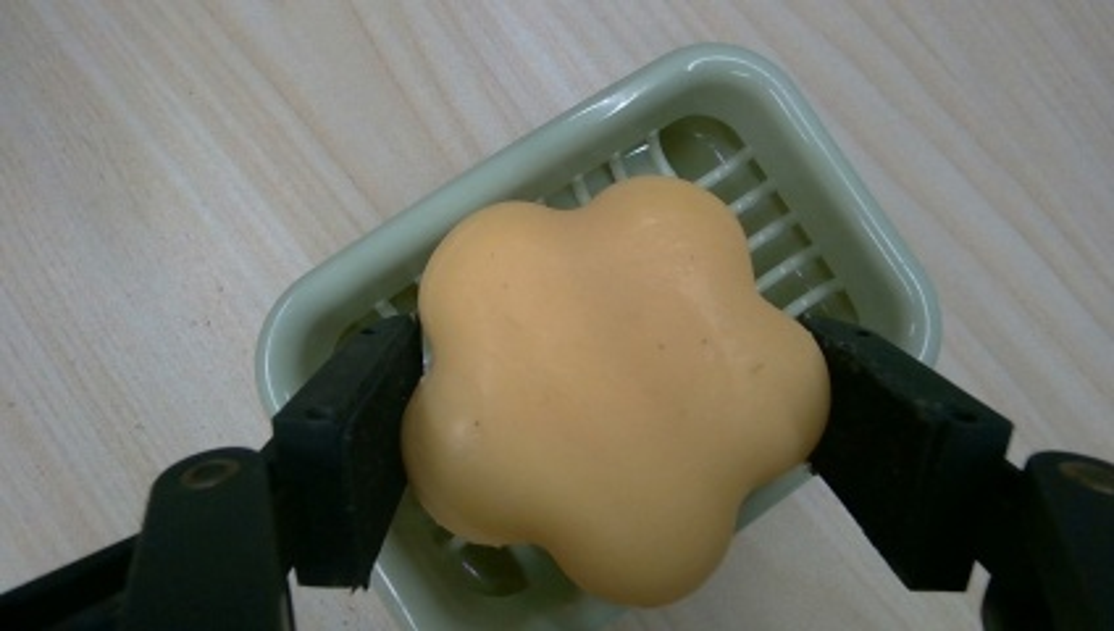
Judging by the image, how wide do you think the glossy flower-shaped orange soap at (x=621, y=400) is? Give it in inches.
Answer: roughly 2.3 in
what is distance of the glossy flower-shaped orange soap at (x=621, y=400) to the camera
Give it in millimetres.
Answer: Depth: 74 mm.
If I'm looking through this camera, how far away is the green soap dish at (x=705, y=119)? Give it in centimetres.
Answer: It's roughly 12.9 cm from the lens.
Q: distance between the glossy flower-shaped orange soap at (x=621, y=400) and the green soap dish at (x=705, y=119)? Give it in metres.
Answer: About 0.082 m, straight-line.
